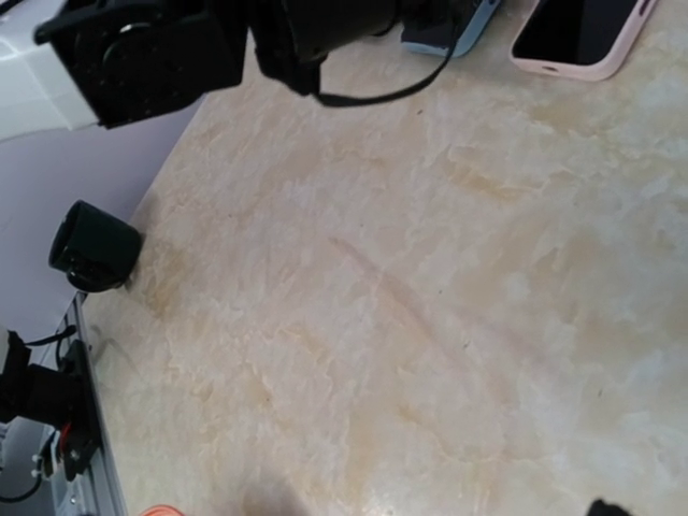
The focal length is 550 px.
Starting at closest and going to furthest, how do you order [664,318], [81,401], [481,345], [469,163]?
1. [664,318]
2. [481,345]
3. [469,163]
4. [81,401]

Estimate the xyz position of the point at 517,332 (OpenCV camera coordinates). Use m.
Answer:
(0.084, 0.035, 0.250)

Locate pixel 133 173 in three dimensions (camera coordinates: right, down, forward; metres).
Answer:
(-0.281, -0.116, 0.722)

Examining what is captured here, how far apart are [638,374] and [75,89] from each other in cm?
26.5

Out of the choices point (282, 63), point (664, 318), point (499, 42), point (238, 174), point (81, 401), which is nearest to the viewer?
point (664, 318)

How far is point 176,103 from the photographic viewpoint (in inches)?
8.97

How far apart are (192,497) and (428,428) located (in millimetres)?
208

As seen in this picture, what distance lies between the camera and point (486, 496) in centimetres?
22.7

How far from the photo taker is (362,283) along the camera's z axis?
34.0cm

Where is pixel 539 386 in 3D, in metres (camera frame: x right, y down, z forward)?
(0.089, 0.057, 0.232)

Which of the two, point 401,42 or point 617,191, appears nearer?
point 617,191

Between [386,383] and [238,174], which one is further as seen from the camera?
[238,174]

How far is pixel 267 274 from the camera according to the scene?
42.0 cm

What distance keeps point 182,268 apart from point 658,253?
17.08 inches

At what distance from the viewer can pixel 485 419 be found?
24.3 centimetres

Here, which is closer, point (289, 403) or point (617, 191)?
point (617, 191)

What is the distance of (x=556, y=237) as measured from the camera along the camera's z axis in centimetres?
25.5

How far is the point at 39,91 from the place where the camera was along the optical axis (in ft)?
0.724

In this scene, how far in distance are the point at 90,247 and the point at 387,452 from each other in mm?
454

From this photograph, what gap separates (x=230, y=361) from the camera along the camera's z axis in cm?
40.8

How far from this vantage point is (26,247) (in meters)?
0.704

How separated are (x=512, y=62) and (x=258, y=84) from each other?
13.30 inches

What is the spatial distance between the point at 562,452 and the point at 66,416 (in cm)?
54.3
